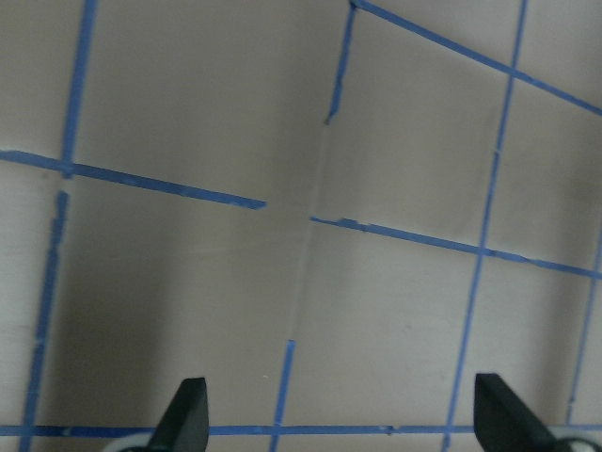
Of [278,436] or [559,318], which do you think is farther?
[559,318]

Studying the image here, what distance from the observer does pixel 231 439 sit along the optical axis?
0.469 meters

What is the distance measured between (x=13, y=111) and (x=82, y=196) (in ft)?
0.299

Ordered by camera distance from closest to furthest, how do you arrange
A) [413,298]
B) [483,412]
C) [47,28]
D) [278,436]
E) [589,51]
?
[483,412] → [47,28] → [278,436] → [413,298] → [589,51]

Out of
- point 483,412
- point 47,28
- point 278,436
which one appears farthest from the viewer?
point 278,436

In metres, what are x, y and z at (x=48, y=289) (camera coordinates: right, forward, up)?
(-0.237, 0.405, -0.057)

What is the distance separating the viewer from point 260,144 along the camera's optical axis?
447 millimetres

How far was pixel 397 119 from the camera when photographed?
0.488m

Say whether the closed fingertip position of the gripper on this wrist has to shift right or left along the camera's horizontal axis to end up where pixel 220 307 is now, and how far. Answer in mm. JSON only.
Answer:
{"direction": "left", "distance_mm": 99}

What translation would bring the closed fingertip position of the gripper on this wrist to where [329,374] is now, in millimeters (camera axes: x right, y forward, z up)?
(17, 334, -108)

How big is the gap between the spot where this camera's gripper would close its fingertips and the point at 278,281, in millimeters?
309

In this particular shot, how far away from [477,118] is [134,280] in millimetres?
423

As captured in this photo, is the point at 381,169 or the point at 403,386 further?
the point at 403,386

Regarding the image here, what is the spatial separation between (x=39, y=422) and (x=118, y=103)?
1.022 feet

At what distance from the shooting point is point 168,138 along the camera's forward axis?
422 mm

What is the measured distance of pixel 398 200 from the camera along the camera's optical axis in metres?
0.498

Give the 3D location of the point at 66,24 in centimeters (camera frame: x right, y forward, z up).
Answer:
(-21.2, 38.7, 18.2)

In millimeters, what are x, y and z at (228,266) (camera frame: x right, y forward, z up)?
(-78, 450, -39)

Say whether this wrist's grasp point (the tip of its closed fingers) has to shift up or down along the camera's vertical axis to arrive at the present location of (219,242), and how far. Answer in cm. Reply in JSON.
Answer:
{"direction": "up", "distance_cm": 4.2}

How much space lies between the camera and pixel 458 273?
1.740 ft

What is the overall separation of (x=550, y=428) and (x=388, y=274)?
0.342m

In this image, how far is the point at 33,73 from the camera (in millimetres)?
384

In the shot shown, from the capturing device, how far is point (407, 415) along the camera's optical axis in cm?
52.9

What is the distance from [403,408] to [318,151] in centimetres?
32.3

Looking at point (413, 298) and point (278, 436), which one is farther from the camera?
point (413, 298)

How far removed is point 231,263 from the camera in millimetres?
451

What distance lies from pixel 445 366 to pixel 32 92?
52.9 cm
